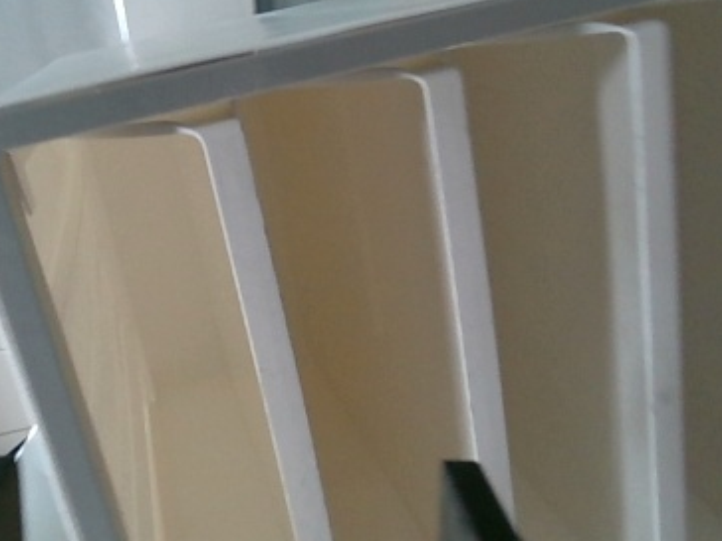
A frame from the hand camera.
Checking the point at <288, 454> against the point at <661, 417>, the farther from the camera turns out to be the point at <661, 417>.
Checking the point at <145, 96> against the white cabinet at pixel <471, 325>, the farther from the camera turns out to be the white cabinet at pixel <471, 325>.
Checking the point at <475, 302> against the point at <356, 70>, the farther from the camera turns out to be the point at <475, 302>.
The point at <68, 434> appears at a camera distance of 21.6 cm.
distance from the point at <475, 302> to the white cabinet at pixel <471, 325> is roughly 0.8 cm
